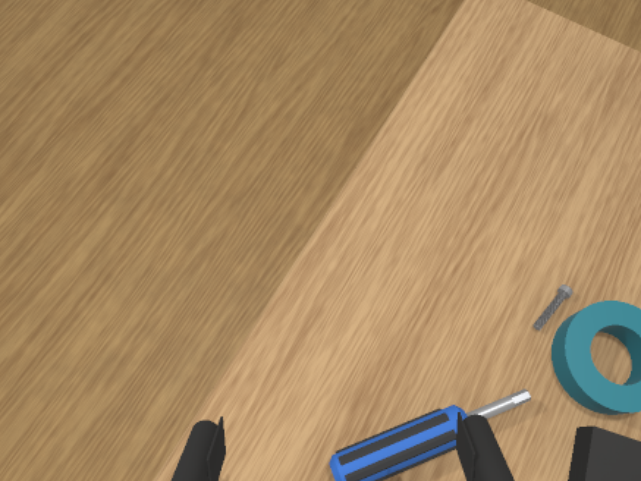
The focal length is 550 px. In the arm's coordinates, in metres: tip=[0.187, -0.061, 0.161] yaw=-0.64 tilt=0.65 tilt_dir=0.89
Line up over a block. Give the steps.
Block: at (607, 467)
Where the gripper would land if lowered vertically: (334, 440)
Error right in the picture ≈ 0.135 m
Error up in the picture ≈ -0.015 m
Picture right, in the arm's axes = (cos(yaw), sin(yaw)) = (cos(-0.64), sin(-0.64)) = (0.802, -0.597)
Picture up, in the arm's axes = (-sin(yaw), cos(yaw)) = (0.597, 0.802)
Move = error right × picture right + error up × picture up = 0.135 × (0.802, -0.597) + (-0.015) × (0.597, 0.802) = (0.099, -0.093) m
New position = tip + move = (0.187, -0.061) + (0.099, -0.093) = (0.286, -0.154) m
Length of the move = √(0.099² + (-0.093)²) = 0.136 m
Lined up to begin with (within 0.02 m)? 0.136 ≥ 0.02, so no
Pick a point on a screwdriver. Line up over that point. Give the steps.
Screwdriver: at (408, 445)
Where the gripper would land if lowered vertically: (334, 440)
Error right in the picture ≈ 0.036 m
Error up in the picture ≈ -0.003 m
Picture right, in the arm's axes = (cos(yaw), sin(yaw)) = (cos(-0.64), sin(-0.64)) = (0.802, -0.597)
Picture up, in the arm's axes = (-sin(yaw), cos(yaw)) = (0.597, 0.802)
Move = error right × picture right + error up × picture up = 0.036 × (0.802, -0.597) + (-0.003) × (0.597, 0.802) = (0.027, -0.024) m
New position = tip + move = (0.187, -0.061) + (0.027, -0.024) = (0.214, -0.085) m
Length of the move = √(0.027² + (-0.024)²) = 0.036 m
Lined up to begin with (within 0.02 m)? 0.036 ≥ 0.02, so no
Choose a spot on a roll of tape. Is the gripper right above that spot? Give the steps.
Roll of tape: at (638, 345)
Where the gripper would land if lowered vertically: (334, 440)
Error right in the picture ≈ 0.168 m
Error up in the picture ≈ 0.046 m
Picture right, in the arm's axes = (cos(yaw), sin(yaw)) = (cos(-0.64), sin(-0.64)) = (0.802, -0.597)
Picture up, in the arm's axes = (-sin(yaw), cos(yaw)) = (0.597, 0.802)
Move = error right × picture right + error up × picture up = 0.168 × (0.802, -0.597) + 0.046 × (0.597, 0.802) = (0.162, -0.063) m
New position = tip + move = (0.187, -0.061) + (0.162, -0.063) = (0.349, -0.124) m
Length of the move = √(0.162² + (-0.063)²) = 0.174 m
Lined up (within 0.02 m)? 0.174 ≥ 0.02, so no
